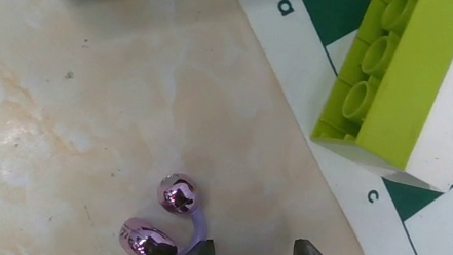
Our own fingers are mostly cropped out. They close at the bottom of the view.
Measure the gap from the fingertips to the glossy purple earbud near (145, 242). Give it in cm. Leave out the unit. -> 3.5
